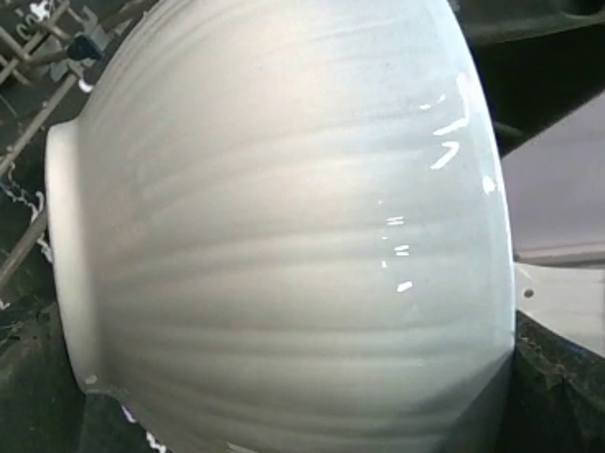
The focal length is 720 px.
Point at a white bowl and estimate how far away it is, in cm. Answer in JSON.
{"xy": [277, 213], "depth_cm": 9.9}
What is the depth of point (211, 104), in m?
0.10
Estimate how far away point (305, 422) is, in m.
0.10
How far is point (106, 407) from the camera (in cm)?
43.2
